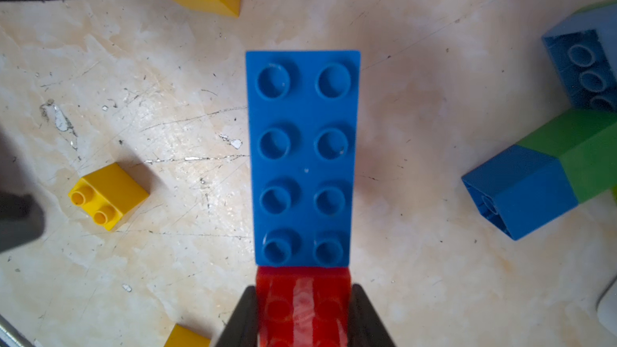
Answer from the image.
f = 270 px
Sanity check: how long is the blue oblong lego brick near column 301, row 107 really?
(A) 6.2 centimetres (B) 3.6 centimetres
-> A
